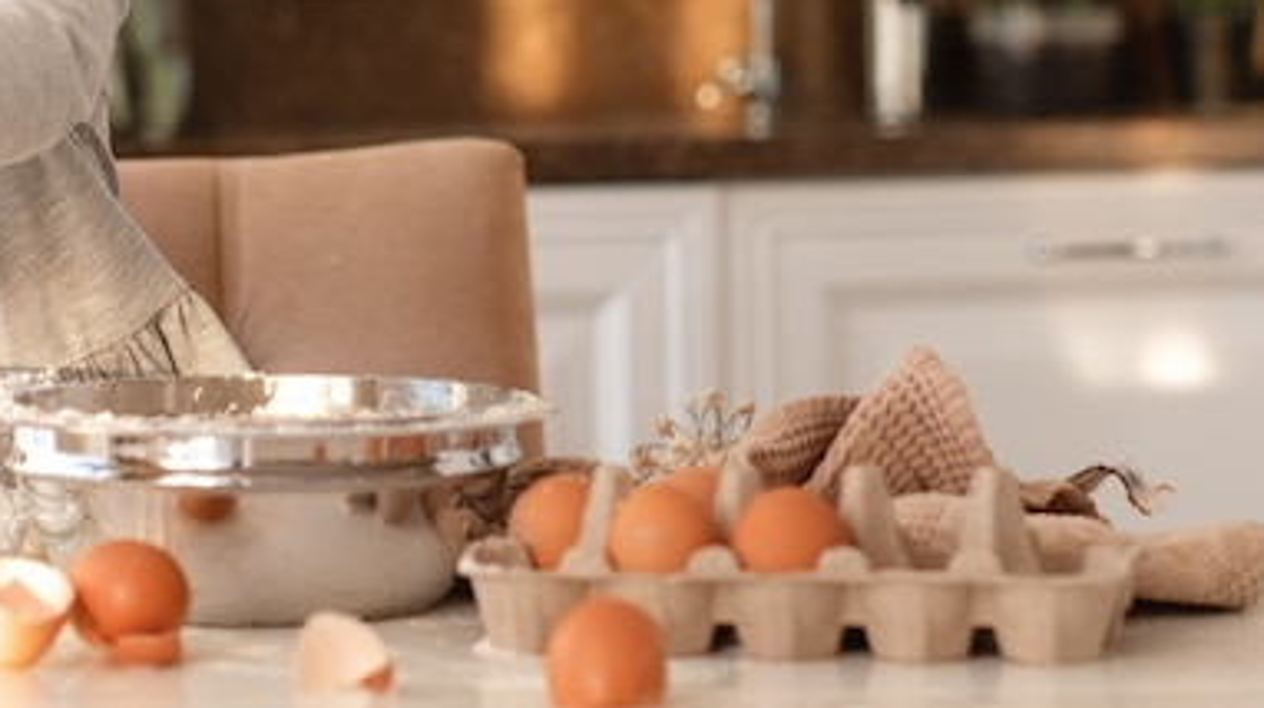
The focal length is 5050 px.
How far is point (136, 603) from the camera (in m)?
1.972
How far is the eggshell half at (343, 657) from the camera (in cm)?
191.9
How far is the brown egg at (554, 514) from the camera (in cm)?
201.6
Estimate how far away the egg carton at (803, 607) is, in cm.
195.8
